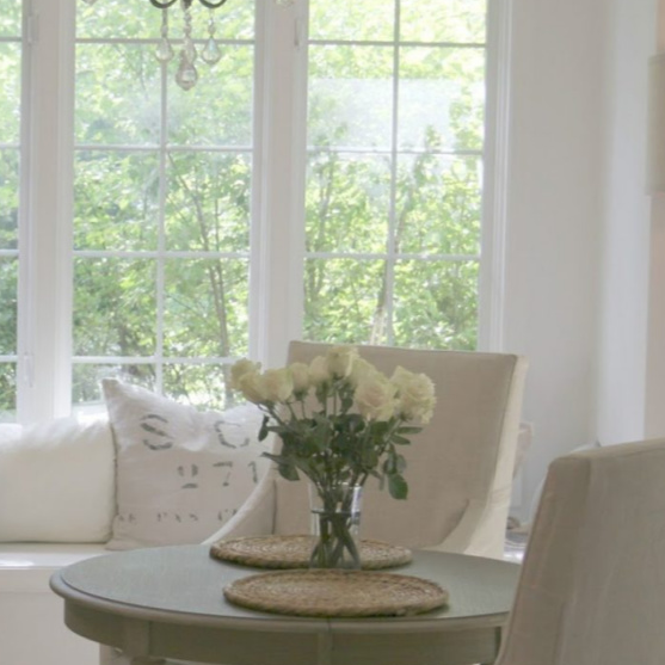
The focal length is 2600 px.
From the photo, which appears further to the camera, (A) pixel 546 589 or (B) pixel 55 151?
(B) pixel 55 151

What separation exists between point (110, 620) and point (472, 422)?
6.97 ft

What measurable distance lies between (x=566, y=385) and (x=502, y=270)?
408 mm

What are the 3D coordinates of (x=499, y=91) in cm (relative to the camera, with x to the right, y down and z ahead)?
(52, -74, 804)

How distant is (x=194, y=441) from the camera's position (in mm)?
7403

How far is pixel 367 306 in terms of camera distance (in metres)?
8.07

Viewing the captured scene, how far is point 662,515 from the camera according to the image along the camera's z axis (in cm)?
336

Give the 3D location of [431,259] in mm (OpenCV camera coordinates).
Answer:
(309, -227, 8103)

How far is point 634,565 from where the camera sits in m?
3.33

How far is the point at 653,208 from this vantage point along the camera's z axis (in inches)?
267

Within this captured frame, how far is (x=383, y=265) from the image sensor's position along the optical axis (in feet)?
26.5

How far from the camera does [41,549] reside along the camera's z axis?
7183 mm

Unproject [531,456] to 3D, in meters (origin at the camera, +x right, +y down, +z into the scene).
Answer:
(0.61, 0.38, 7.94)

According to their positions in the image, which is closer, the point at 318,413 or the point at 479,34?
the point at 318,413

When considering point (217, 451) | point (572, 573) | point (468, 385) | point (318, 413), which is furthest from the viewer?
point (217, 451)

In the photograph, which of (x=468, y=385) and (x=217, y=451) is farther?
(x=217, y=451)

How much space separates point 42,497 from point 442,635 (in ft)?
11.4

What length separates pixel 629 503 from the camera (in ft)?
10.7

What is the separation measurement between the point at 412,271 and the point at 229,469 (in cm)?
113

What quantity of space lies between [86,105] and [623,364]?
1.90 meters

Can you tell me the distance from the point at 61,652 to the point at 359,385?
2446mm

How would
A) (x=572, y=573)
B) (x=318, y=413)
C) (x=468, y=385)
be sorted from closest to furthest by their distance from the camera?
1. (x=572, y=573)
2. (x=318, y=413)
3. (x=468, y=385)

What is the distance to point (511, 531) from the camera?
755 cm
